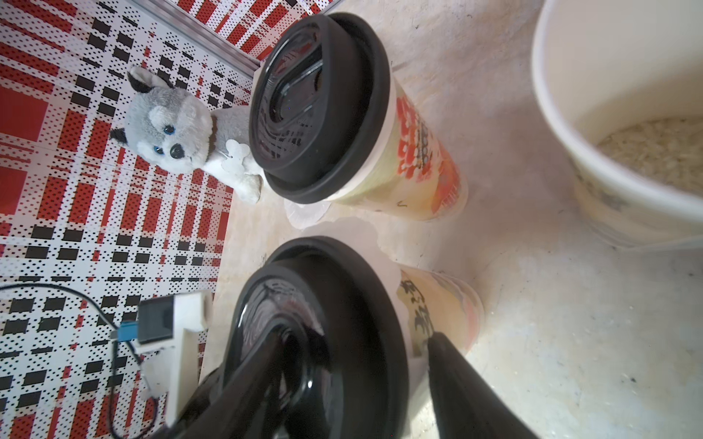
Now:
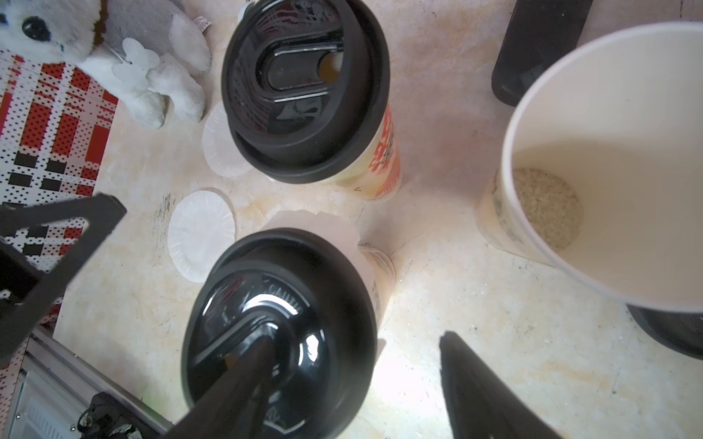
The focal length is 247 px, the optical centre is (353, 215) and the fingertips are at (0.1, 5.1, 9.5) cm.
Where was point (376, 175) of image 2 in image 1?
[416, 182]
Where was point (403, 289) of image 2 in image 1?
[498, 324]
